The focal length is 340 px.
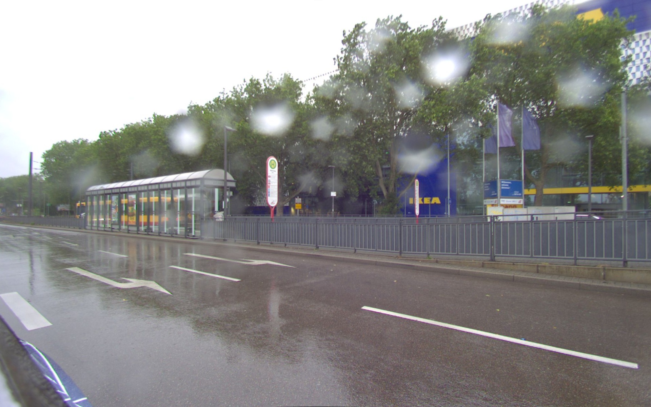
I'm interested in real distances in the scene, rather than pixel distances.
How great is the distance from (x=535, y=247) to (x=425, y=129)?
74.7 ft

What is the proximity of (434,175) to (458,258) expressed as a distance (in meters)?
54.1

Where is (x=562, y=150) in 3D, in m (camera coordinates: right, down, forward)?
(23.90, -4.94, 33.38)

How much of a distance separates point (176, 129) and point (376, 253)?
4409 centimetres

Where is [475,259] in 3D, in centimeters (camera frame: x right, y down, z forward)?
(332, 120, 724)

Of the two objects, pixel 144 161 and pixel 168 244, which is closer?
pixel 168 244

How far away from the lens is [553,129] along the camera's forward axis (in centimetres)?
3592

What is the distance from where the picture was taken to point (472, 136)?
26.8m

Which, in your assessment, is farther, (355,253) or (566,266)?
(355,253)

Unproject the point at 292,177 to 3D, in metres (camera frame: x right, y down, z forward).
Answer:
(-3.55, -3.10, 43.53)

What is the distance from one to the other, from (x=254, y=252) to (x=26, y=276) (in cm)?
576

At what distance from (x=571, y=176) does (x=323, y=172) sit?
34.1 meters

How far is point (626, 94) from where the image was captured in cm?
592

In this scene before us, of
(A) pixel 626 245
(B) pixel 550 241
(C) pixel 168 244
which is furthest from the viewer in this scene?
(C) pixel 168 244

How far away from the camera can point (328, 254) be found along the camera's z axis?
31.4 ft

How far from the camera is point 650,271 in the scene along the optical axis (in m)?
5.52

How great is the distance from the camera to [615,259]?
5.93m

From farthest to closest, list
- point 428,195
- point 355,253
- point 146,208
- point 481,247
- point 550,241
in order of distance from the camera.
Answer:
1. point 428,195
2. point 146,208
3. point 355,253
4. point 481,247
5. point 550,241

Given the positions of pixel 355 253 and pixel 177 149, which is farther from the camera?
pixel 177 149

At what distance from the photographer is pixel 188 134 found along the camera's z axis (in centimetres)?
4546

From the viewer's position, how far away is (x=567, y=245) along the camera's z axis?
634cm

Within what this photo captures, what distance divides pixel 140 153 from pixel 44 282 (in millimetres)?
64303

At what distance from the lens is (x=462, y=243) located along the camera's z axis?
7683mm
